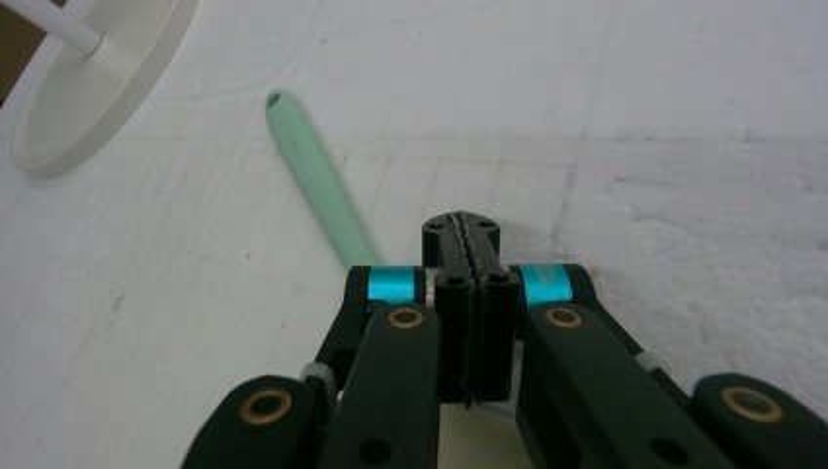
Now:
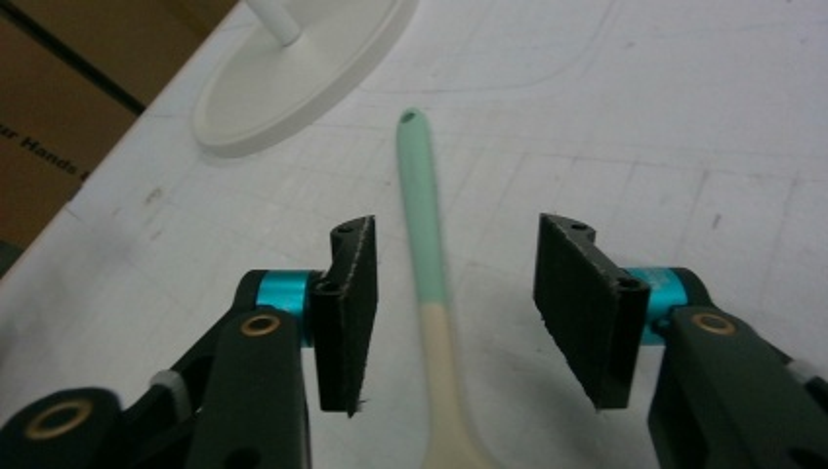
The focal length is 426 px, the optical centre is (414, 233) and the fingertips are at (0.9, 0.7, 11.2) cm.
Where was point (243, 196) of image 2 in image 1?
[58, 217]
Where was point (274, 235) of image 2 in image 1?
[78, 252]
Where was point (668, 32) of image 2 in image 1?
[349, 27]
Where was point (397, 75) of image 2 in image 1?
[176, 81]
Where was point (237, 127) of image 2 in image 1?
[47, 149]
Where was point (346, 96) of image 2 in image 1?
[139, 106]
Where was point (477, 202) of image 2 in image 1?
[212, 202]
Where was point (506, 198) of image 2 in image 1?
[229, 196]
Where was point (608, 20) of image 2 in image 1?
[316, 17]
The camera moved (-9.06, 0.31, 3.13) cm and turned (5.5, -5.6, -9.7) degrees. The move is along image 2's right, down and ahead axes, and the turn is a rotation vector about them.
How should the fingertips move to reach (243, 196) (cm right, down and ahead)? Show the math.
In image 1: (58, 217)
Lens distortion: small
Corrected for the turn = (58, 217) rotated by (-5.5, 5.6, 9.7) degrees = (129, 205)
Shift in x = 129 − 243 = -114 px
Pixels from centre = 129 − 414 = -285 px
Depth = (focal length × move right − pixels from centre × move ahead) ÷ shift = (426 × (-9.06) − (-285) × 3.13) ÷ (-114) = (-3859.56 − (-892.05)) ÷ (-114) = -2967.51 ÷ (-114) = 26.0 cm
Right of the camera = (x − centre x) × depth ÷ focal length = (243 − 414) × 26.0 ÷ 426 = -10.4 cm
Down from the camera = (y − centre y) × depth ÷ focal length = (196 − 233) × 26.0 ÷ 426 = -2.3 cm
From the fingertips = (right, down, depth) − fingertips = (-10.4, -2.3, 26.0) − (0.9, 0.7, 11.2) = (-11.3, -3.0, 14.8) cm
Would closing now pinch that exact spot? no
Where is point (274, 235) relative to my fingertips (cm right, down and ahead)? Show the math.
In image 1: (78, 252)
Lens distortion: small
Corrected for the turn = (78, 252) rotated by (-5.5, 5.6, 9.7) degrees = (138, 240)
Shift in x = 138 − 274 = -136 px
Pixels from centre = 138 − 414 = -276 px
Depth = (focal length × move right − pixels from centre × move ahead) ÷ shift = (426 × (-9.06) − (-276) × 3.13) ÷ (-136) = (-3859.56 − (-863.88)) ÷ (-136) = -2995.68 ÷ (-136) = 22.0 cm
Right of the camera = (x − centre x) × depth ÷ focal length = (274 − 414) × 22.0 ÷ 426 = -7.2 cm
Down from the camera = (y − centre y) × depth ÷ focal length = (235 − 233) × 22.0 ÷ 426 = 0.1 cm
From the fingertips = (right, down, depth) − fingertips = (-7.2, 0.1, 22.0) − (0.9, 0.7, 11.2) = (-8.1, -0.6, 10.8) cm
Would closing now pinch that exact spot? no
